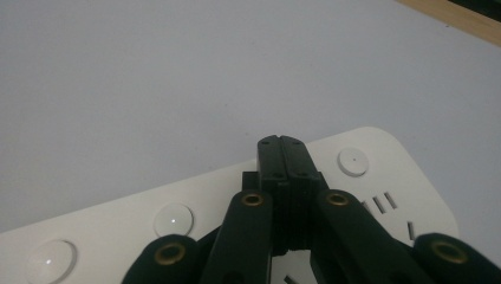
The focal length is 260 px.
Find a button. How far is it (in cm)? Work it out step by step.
Position in the image: (352, 157)
Endpoints: (338, 162), (368, 162)
Span in pixels = 368 - 338 = 30 px
Actual span ≈ 1.4 cm
Depth = focal length · actual span / span in pixels = 260 · 1.4 / 30 = 12.1 cm
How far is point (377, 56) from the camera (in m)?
0.216
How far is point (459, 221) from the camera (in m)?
0.145
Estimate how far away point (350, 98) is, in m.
0.187
